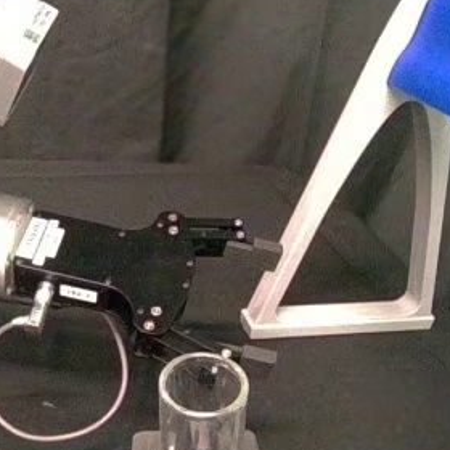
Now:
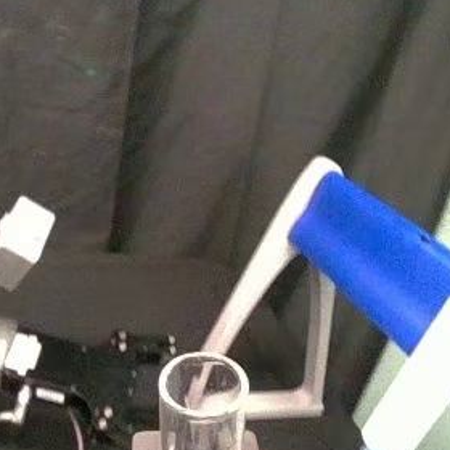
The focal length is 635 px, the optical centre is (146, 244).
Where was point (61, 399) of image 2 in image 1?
[94, 298]
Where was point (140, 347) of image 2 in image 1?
[197, 233]
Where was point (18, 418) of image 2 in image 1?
[36, 323]
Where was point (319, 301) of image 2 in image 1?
[429, 176]
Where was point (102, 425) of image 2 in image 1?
[148, 327]
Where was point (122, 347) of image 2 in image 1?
[173, 232]
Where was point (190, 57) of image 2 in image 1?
out of view
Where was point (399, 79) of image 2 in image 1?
out of view
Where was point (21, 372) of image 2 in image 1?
[38, 261]
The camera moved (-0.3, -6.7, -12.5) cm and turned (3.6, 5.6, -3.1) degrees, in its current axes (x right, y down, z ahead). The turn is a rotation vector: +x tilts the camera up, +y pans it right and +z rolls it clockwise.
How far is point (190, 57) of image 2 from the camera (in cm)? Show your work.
In image 1: out of view, so can't triangulate
Depth ≈ 83.6 cm
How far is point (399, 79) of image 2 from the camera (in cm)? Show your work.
In image 1: out of view, so can't triangulate
Depth ≈ 86.0 cm
